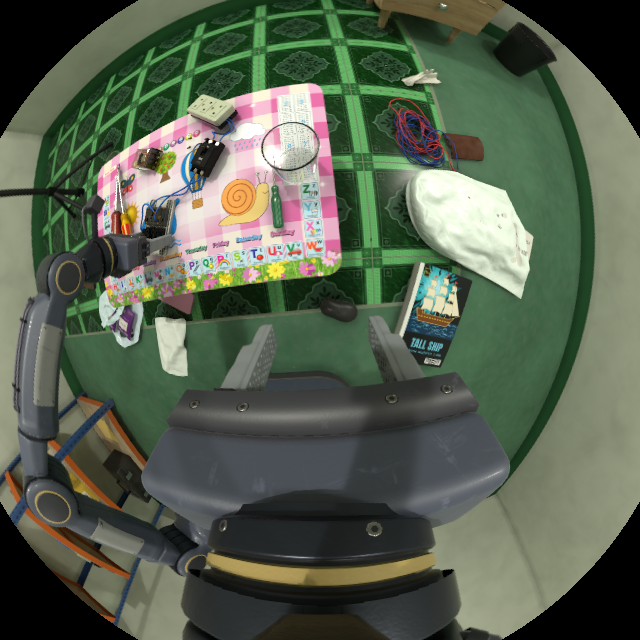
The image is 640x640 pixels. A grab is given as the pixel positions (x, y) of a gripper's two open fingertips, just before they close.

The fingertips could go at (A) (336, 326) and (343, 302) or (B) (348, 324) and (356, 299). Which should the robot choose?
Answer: B

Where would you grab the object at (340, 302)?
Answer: [[335, 320], [341, 296]]

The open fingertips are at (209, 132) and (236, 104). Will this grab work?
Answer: Yes

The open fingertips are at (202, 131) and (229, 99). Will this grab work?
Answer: Yes

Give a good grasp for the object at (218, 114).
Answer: [[201, 127], [230, 102]]

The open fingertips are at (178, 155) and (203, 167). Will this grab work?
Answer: No

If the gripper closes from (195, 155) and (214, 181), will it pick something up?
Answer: Yes

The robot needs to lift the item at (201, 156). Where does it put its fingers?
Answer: [[194, 150], [221, 164]]

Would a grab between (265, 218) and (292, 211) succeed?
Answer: Yes

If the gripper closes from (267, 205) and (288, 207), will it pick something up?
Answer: Yes

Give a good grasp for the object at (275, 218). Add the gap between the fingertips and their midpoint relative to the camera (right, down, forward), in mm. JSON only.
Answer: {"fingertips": [[266, 201], [289, 214]], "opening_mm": 48, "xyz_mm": [-70, -189, 336]}

